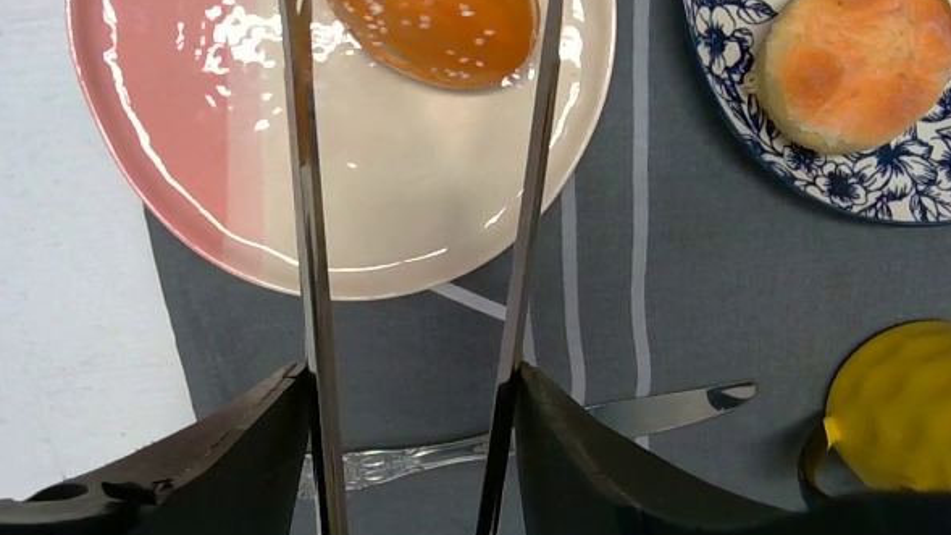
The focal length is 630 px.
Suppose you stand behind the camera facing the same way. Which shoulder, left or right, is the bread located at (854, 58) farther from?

left

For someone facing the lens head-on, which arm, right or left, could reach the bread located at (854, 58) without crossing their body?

left

